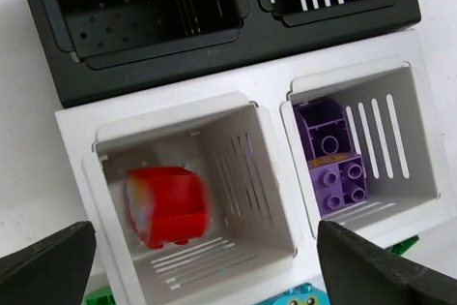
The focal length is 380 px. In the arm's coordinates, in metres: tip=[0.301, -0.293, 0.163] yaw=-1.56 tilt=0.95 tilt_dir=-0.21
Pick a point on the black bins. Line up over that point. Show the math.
Black bins: at (149, 9)
Spot straight below the gripper: (155, 214)
Gap right in the picture ~ -0.007 m
Gap up in the picture ~ 0.148 m
Picture right, in the arm's axes = (cos(yaw), sin(yaw)) = (cos(-1.56), sin(-1.56)) = (0.011, -1.000)
Picture up, in the arm's axes = (-sin(yaw), cos(yaw)) = (1.000, 0.011)
Move = gap right * picture right + gap up * picture up = -0.007 * (0.011, -1.000) + 0.148 * (1.000, 0.011) = (0.148, 0.009) m
Target = tip + move = (0.301, -0.293) + (0.148, 0.009) = (0.449, -0.284) m
Distance to move = sqrt(0.148**2 + 0.009**2) = 0.148 m
Lined up before the move (within 0.02 m)? 0.148 >= 0.02, so no
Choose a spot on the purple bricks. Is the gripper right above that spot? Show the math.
Purple bricks: at (331, 158)
Spot straight below the gripper: (155, 214)
Gap right in the picture ~ 0.102 m
Gap up in the picture ~ 0.038 m
Picture right, in the arm's axes = (cos(yaw), sin(yaw)) = (cos(-1.56), sin(-1.56)) = (0.011, -1.000)
Picture up, in the arm's axes = (-sin(yaw), cos(yaw)) = (1.000, 0.011)
Move = gap right * picture right + gap up * picture up = 0.102 * (0.011, -1.000) + 0.038 * (1.000, 0.011) = (0.039, -0.102) m
Target = tip + move = (0.301, -0.293) + (0.039, -0.102) = (0.340, -0.395) m
Distance to move = sqrt(0.039**2 + (-0.102)**2) = 0.109 m
Lined up (within 0.02 m)? 0.109 >= 0.02, so no
